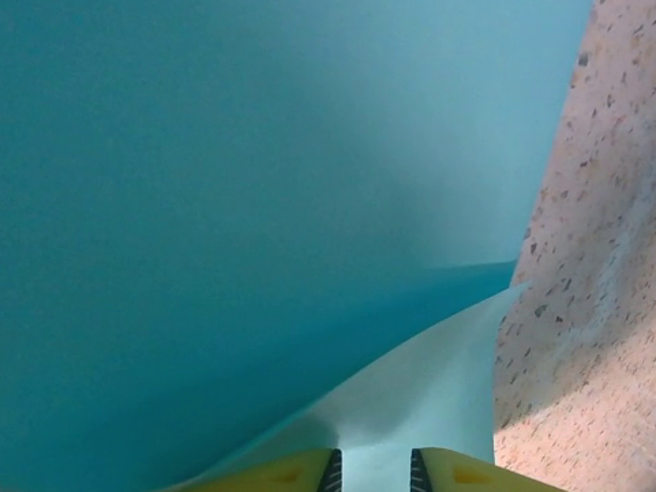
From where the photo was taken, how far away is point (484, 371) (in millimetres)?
106

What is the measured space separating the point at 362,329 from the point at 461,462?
0.03 metres

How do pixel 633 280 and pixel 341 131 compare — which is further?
pixel 633 280

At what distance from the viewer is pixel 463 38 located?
0.07 meters

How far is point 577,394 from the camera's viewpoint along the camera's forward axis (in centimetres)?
15.6

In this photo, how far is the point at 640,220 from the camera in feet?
0.42

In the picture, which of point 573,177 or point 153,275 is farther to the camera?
point 573,177

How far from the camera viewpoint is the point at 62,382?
0.186 ft

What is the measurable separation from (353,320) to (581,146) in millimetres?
57

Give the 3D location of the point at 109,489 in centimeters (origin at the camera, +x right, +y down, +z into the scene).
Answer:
(-2.7, 3.0, 6.6)

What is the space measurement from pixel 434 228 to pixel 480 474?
37 millimetres

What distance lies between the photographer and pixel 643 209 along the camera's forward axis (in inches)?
5.03

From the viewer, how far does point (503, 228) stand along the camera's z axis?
9.4 centimetres

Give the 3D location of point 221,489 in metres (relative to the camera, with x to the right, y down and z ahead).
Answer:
(-0.014, 0.033, 0.071)

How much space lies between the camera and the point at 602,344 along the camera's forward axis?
0.496 ft

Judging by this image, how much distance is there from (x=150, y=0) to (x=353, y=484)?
8.4cm

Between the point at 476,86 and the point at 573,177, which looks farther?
the point at 573,177

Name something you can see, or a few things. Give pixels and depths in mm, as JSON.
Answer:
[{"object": "paper", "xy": [203, 195], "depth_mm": 58}]
